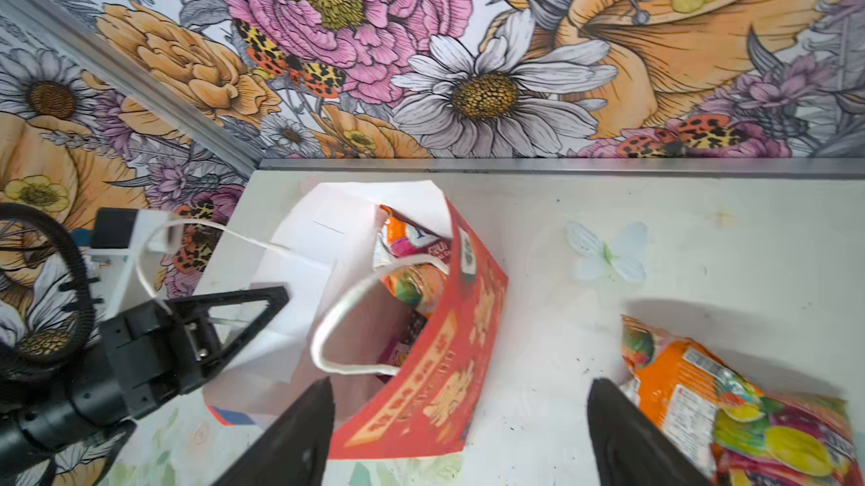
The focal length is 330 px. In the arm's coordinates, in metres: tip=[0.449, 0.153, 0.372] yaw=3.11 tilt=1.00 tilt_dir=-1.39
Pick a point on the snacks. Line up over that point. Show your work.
Snacks: pixel (711, 398)
Going straight down, the gripper lands at: (552, 400)
Offset right in the image ≈ 0.142 m
Offset up in the image ≈ -0.001 m
Image right, in the arm's axes = (cos(yaw), sin(yaw)) = (cos(3.11), sin(3.11)) = (-1.000, 0.032)
Image up, in the arm's axes = (-sin(yaw), cos(yaw)) = (-0.032, -1.000)
Move = offset right × image right + offset up × image up = 0.142 × (-1.000, 0.032) + (-0.001) × (-0.032, -1.000) = (-0.142, 0.006) m
Target = tip + move = (0.449, 0.153) + (-0.142, 0.006) = (0.307, 0.159) m
Length of the move = √((-0.142)² + 0.006²) = 0.142 m
Lined up before moving (within 0.02 m)? 0.142 ≥ 0.02, so no
